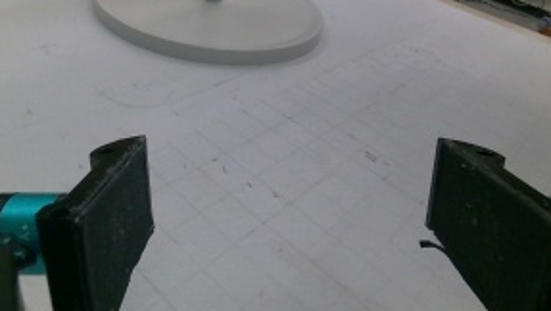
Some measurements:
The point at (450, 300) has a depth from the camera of 187 mm.
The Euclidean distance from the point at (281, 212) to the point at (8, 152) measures 139 mm.
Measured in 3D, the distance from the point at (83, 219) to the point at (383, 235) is 168 mm.
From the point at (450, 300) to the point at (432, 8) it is 431 mm.
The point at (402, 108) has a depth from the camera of 311 mm.
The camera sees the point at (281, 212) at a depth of 207 mm.
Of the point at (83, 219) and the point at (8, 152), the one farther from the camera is the point at (8, 152).
